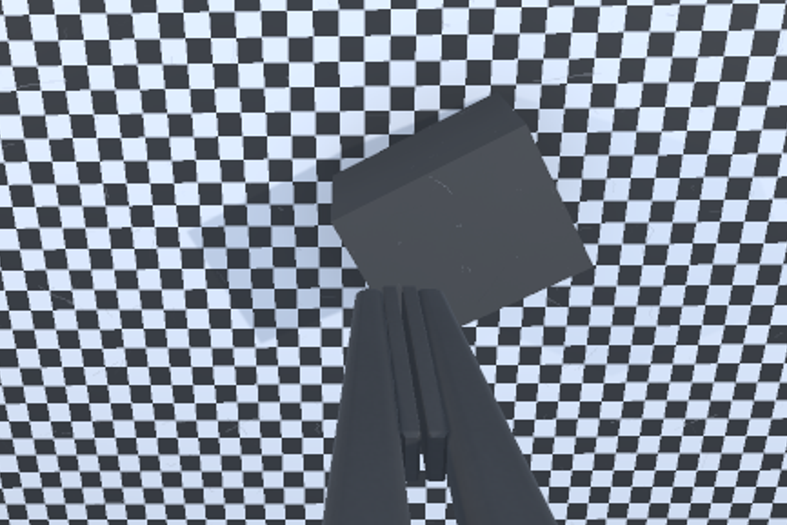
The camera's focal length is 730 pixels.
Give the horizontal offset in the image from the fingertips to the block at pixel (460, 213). About 2.9 cm to the right.
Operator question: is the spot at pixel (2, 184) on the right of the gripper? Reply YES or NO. NO
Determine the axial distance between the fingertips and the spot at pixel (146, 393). I'd say 15.1 cm.
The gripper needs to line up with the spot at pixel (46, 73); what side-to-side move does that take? For the spot at pixel (46, 73): 11.5 cm to the left.
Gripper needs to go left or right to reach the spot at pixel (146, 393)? The answer is left.
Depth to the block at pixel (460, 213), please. The block at pixel (460, 213) sits about 23.2 cm away.
